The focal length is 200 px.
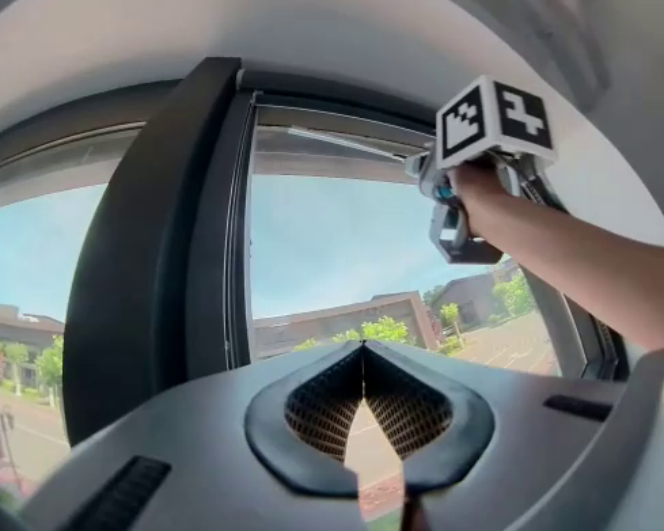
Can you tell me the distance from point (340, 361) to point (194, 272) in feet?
0.427

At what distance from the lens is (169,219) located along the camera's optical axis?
13.5 cm

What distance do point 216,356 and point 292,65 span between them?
535mm

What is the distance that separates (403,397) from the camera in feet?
0.251

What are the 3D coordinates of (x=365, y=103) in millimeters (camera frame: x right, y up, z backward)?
(62, 332, -341)

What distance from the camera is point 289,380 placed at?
0.073 metres

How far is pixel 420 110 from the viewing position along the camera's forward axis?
1.266ft

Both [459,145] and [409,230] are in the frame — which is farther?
[409,230]

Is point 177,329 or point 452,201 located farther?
point 452,201

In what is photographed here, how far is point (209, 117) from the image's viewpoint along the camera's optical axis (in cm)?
19.9

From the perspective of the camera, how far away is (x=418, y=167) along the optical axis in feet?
0.718

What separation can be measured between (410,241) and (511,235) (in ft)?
1.099

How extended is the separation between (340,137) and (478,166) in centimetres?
37.8

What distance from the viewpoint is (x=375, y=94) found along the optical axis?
34.9cm

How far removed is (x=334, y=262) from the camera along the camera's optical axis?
40.3 centimetres

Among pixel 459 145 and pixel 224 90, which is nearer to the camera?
pixel 459 145

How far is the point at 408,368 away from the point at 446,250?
0.527 feet

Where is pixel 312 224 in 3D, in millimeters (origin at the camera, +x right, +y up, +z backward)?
(-40, 83, -413)

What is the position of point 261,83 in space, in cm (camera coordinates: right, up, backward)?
(-13.8, 31.9, -28.0)

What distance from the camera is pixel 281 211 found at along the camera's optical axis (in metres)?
0.400

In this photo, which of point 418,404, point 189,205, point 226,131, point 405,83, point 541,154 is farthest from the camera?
point 405,83

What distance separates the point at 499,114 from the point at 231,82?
1.302ft

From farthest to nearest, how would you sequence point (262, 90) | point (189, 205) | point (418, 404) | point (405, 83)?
point (405, 83), point (262, 90), point (189, 205), point (418, 404)
